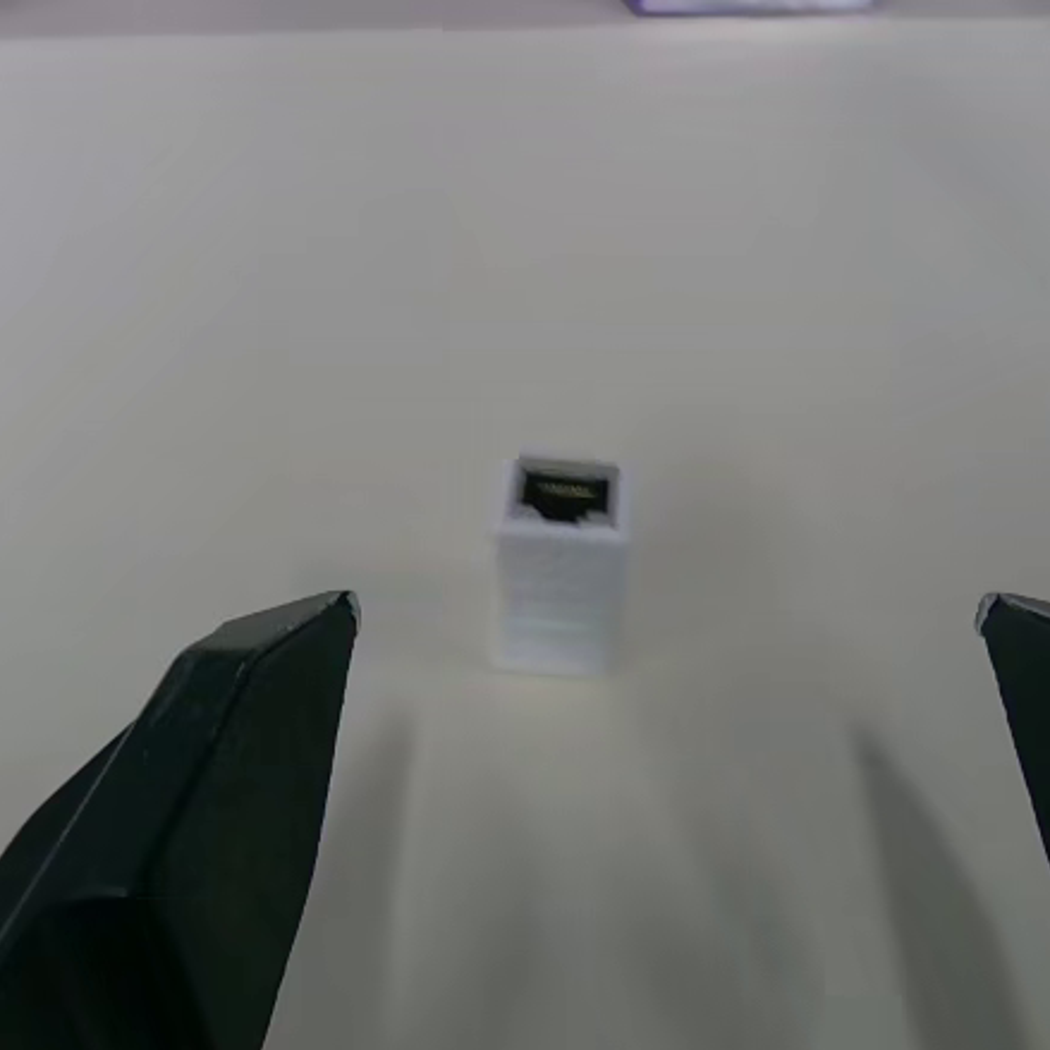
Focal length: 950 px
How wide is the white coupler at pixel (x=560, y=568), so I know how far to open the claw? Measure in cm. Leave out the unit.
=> 1.9
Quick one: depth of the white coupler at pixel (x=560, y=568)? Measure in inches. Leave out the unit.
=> 5.6
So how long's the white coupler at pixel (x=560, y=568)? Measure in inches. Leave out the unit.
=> 1.4
